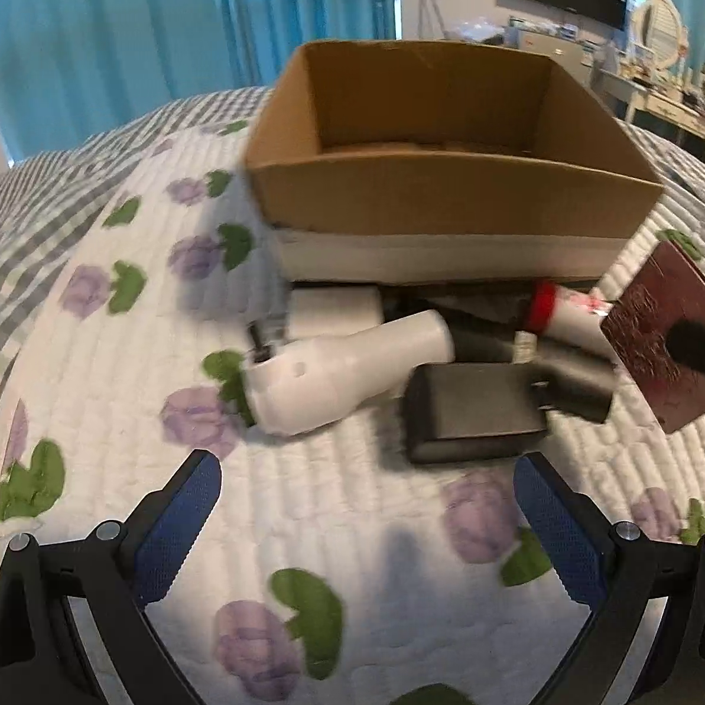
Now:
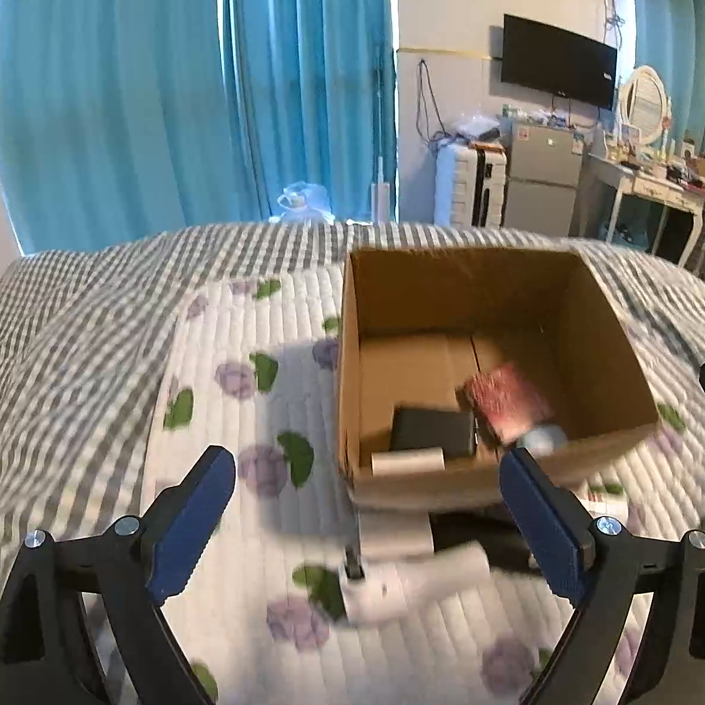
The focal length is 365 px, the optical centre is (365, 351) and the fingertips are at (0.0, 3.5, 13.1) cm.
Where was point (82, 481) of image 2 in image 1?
[6, 262]
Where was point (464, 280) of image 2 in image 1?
[424, 72]
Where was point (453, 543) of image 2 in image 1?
[403, 316]
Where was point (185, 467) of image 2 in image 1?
[115, 254]
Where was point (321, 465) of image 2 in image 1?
[259, 250]
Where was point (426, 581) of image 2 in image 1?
[359, 358]
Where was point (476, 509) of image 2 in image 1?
[441, 291]
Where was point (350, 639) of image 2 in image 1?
[264, 453]
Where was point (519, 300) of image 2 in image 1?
[491, 102]
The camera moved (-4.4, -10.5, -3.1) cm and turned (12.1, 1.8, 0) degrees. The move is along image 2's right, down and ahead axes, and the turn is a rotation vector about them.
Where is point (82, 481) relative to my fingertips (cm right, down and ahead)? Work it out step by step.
In image 1: (6, 262)
Lens distortion: too large to triangulate
Estimated depth ≈ 16.4 cm
Right of the camera ≈ -17.5 cm
Down from the camera ≈ 8.0 cm
From the fingertips = (right, down, depth) − fingertips = (-17.5, 8.0, 16.4) − (0.0, 3.5, 13.1) = (-17.5, 4.5, 3.3) cm
Would closing now pinch that exact spot? no
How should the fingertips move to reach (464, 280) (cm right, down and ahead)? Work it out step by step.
In image 1: (424, 72)
Lens distortion: too large to triangulate
Estimated depth ≈ 30.8 cm
Right of the camera ≈ 8.7 cm
Down from the camera ≈ -6.2 cm
From the fingertips = (right, down, depth) − fingertips = (8.7, -6.2, 30.8) − (0.0, 3.5, 13.1) = (8.7, -9.7, 17.7) cm
Would closing now pinch that exact spot? no
